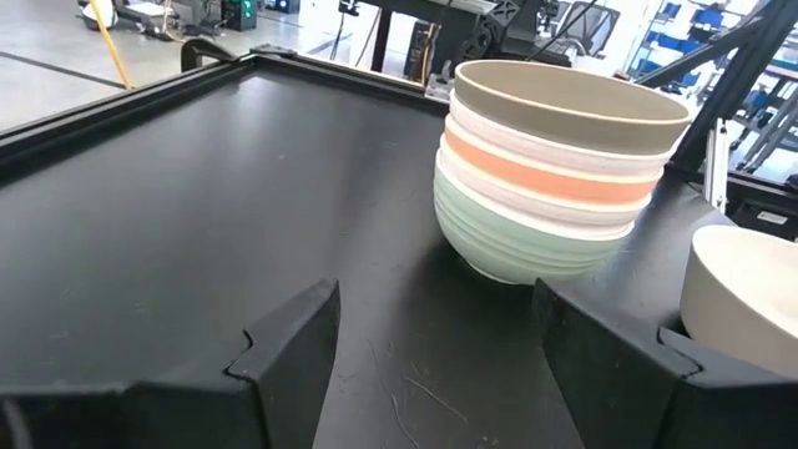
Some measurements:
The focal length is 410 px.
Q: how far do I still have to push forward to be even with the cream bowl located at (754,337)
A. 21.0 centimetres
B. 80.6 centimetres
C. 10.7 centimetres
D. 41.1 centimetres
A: C
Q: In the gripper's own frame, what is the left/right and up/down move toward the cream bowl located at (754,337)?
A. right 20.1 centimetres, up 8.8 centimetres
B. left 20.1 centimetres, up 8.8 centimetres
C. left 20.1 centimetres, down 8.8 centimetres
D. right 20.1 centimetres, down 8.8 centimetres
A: D
